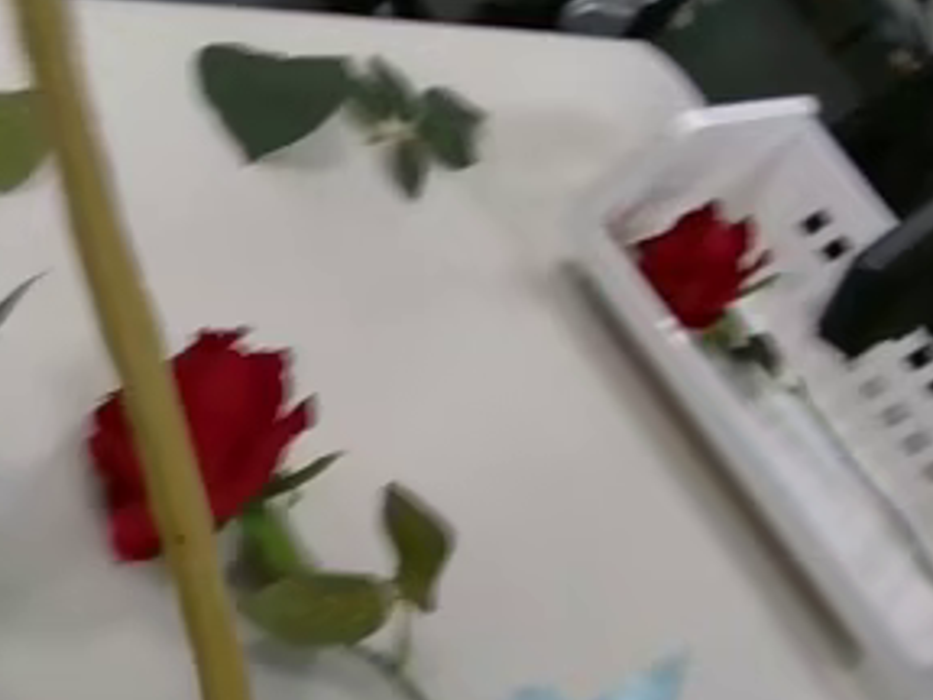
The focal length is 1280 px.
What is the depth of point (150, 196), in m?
0.611
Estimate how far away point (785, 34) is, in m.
4.140
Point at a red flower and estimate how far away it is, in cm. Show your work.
Position in the image: (707, 264)
Edge pixels: (670, 227), (737, 293)
Size in pixels = sqrt((737 - 670)**2 + (293 - 227)**2) = 94 px
True size ~ 6.0 cm
Depth = focal length * true size / size in pixels = 1280 * 6.0 / 94 = 81.7 cm
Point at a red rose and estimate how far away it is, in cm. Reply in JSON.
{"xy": [238, 413], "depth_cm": 45.7}
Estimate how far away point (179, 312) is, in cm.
57.5
